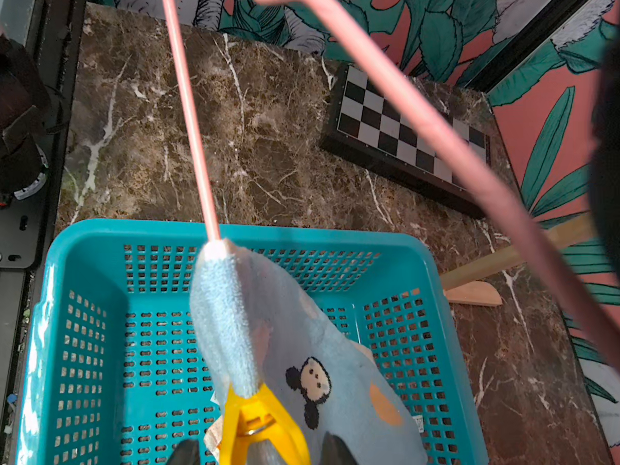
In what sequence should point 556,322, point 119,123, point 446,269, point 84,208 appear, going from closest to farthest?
point 84,208 → point 119,123 → point 446,269 → point 556,322

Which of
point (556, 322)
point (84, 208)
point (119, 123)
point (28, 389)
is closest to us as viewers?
point (28, 389)

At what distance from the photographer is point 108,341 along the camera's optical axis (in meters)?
0.28

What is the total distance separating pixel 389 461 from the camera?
298 mm

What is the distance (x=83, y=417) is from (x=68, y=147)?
0.27 metres

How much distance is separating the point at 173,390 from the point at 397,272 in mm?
257

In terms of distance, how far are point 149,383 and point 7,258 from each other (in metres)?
0.18

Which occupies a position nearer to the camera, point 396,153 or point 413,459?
point 413,459

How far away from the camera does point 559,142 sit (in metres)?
0.66

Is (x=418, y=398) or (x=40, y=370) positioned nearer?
(x=40, y=370)

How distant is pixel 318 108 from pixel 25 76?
383 millimetres

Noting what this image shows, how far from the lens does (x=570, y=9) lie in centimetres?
65.1

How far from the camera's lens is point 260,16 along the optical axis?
1.869 feet

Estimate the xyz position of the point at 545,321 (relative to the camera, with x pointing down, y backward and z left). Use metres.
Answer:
(0.125, -0.565, -0.340)

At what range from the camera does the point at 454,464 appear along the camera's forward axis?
0.32 metres

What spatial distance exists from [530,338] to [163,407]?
50.5 cm

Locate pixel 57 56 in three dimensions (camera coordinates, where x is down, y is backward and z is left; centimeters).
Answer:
(-20.3, -39.6, 31.3)

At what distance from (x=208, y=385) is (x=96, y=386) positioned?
4.09 inches

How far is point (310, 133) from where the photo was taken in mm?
517

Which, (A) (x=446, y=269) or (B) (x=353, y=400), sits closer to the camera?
(B) (x=353, y=400)

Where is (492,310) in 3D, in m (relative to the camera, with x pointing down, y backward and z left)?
(0.106, -0.529, -0.250)

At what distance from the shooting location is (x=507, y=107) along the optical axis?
0.74m

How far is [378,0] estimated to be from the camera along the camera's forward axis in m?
0.59
